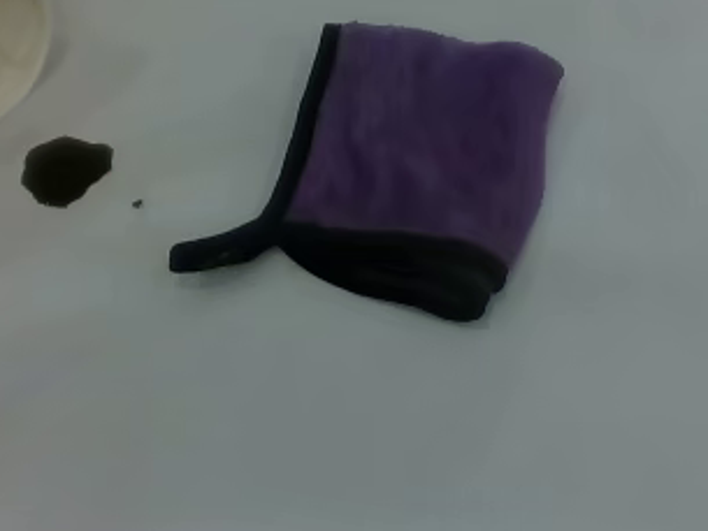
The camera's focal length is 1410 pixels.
- need distance the rag located at [423, 163] to pixel [286, 511]
Give it in mm.
- 156 millimetres
- need distance pixel [421, 17] to pixel [356, 52]
Give it in mm.
- 50 millimetres
- need distance pixel [641, 207] to pixel [446, 107]
Give it in mm.
- 91 millimetres
- need distance pixel [351, 8] to pixel [699, 418]
Give it in mm.
- 254 millimetres
- How far does the camera sit from the rag located at [423, 163]? Give it in mm.
- 581 millimetres
- what is distance of pixel [699, 418] to the camera
Give it in mm.
- 526 millimetres
- Would pixel [351, 8] be more than 2000 millimetres from the camera in this shot?
- no
- Along the viewing direction, how far away is pixel [286, 511]? Give it in mm.
- 522 millimetres
